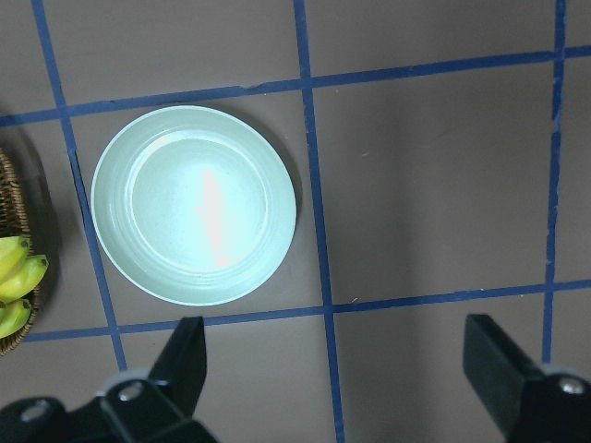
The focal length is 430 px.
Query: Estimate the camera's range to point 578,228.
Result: Approximately 44.8 cm.
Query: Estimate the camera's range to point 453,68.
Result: Approximately 40.9 cm.
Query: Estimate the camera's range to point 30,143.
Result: Approximately 42.8 cm.
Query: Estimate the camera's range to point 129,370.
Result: Approximately 49.3 cm.
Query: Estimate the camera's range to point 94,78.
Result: Approximately 41.3 cm.
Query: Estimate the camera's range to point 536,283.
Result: Approximately 46.4 cm.
